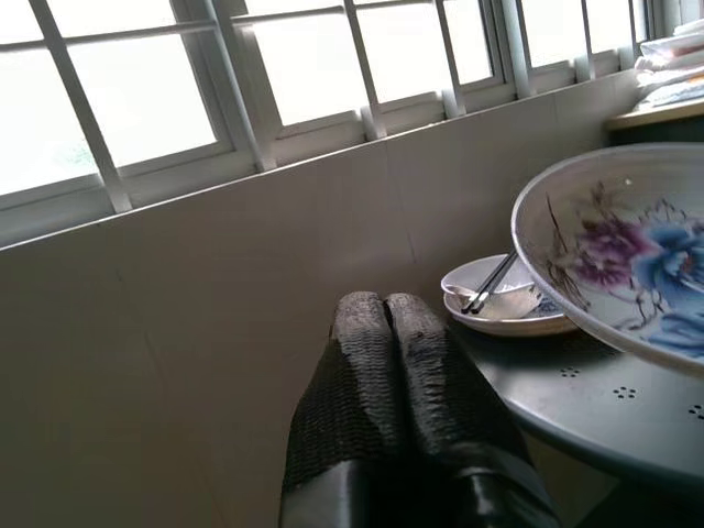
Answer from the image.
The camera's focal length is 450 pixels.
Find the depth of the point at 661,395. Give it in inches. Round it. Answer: approx. 13 inches
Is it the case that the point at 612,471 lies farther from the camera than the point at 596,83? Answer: no
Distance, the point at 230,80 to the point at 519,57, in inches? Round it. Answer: approx. 22 inches
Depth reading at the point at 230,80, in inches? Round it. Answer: approx. 23 inches
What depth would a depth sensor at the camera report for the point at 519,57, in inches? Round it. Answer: approx. 33 inches
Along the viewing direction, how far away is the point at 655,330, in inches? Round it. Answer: approx. 8 inches
